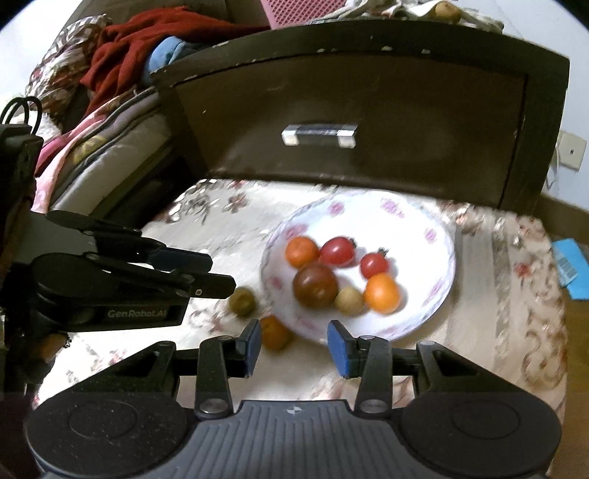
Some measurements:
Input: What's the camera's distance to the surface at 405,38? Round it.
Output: 0.18 m
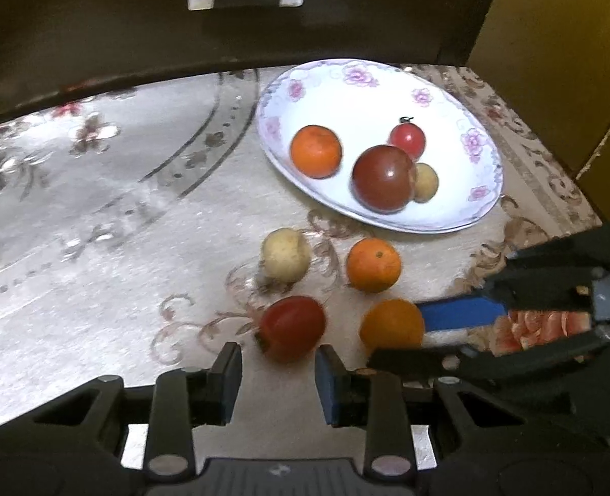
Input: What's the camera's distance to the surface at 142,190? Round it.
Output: 0.23 m
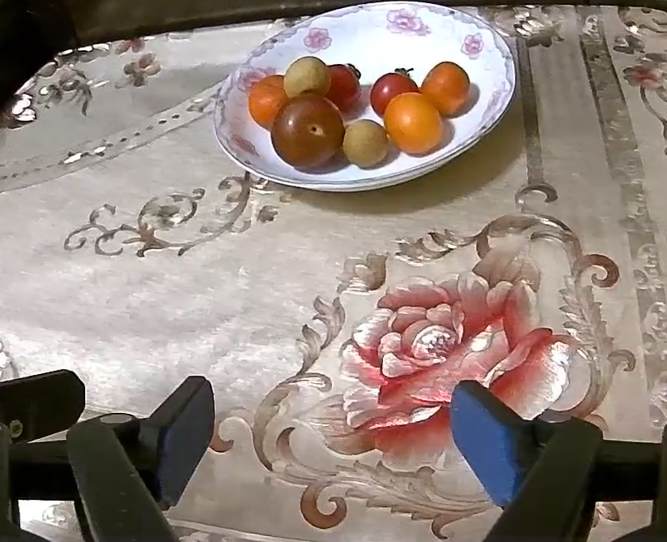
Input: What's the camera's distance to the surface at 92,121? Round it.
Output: 0.44 m
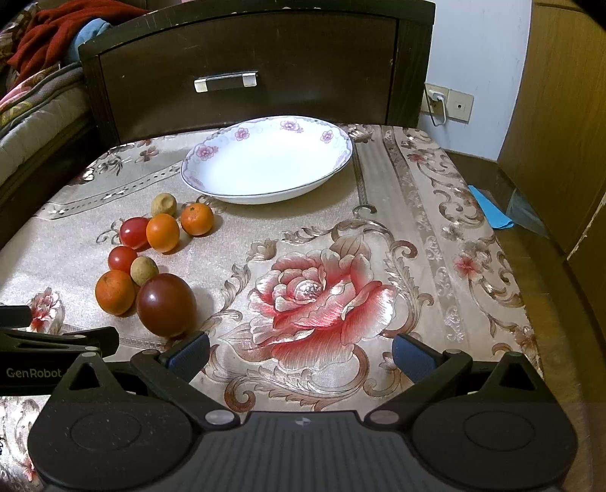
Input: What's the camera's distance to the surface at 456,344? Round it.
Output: 0.16 m
